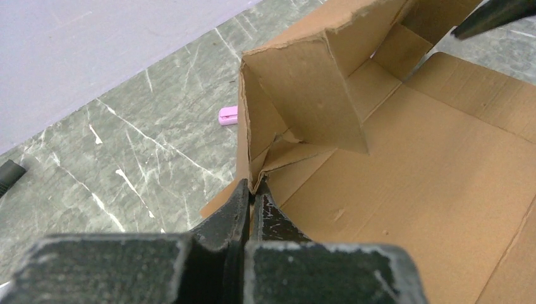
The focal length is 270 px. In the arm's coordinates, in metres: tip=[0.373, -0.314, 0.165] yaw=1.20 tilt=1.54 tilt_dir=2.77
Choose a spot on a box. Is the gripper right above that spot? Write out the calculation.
Box: at (389, 147)
Where the gripper would land: (278, 261)
Error right in the picture ≈ 0.132 m
Error up in the picture ≈ 0.121 m
Picture right, in the arm's axes = (cos(yaw), sin(yaw)) = (cos(1.20), sin(1.20)) = (0.362, 0.932)
Picture up, in the arm's axes = (-sin(yaw), cos(yaw)) = (-0.932, 0.362)
Move = error right × picture right + error up × picture up = 0.132 × (0.362, 0.932) + 0.121 × (-0.932, 0.362) = (-0.065, 0.167) m
Target = tip + move = (0.373, -0.314) + (-0.065, 0.167) = (0.308, -0.147) m
Distance to move = √((-0.065)² + 0.167²) = 0.179 m
Lined up (within 0.02 m)? 0.179 ≥ 0.02, so no
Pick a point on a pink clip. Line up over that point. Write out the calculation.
Pink clip: at (227, 118)
Where the gripper would land: (278, 261)
Error right in the picture ≈ -0.062 m
Error up in the picture ≈ 0.180 m
Picture right, in the arm's axes = (cos(yaw), sin(yaw)) = (cos(1.20), sin(1.20)) = (0.362, 0.932)
Picture up, in the arm's axes = (-sin(yaw), cos(yaw)) = (-0.932, 0.362)
Move = error right × picture right + error up × picture up = -0.062 × (0.362, 0.932) + 0.180 × (-0.932, 0.362) = (-0.190, 0.007) m
Target = tip + move = (0.373, -0.314) + (-0.190, 0.007) = (0.183, -0.307) m
Distance to move = √((-0.190)² + 0.007²) = 0.190 m
Lined up already (within 0.02 m)? 0.190 ≥ 0.02, so no
